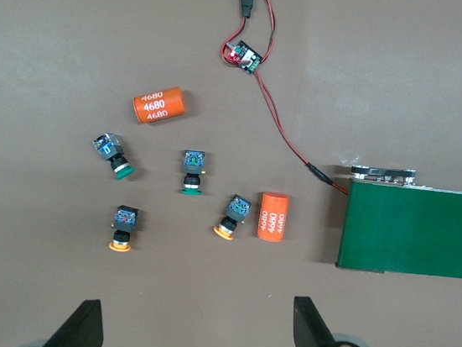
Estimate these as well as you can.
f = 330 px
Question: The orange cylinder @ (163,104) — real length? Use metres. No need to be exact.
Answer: Approx. 0.08 metres

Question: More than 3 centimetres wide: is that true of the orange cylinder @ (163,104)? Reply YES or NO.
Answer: YES

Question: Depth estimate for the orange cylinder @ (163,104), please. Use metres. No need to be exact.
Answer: Approx. 0.53 metres

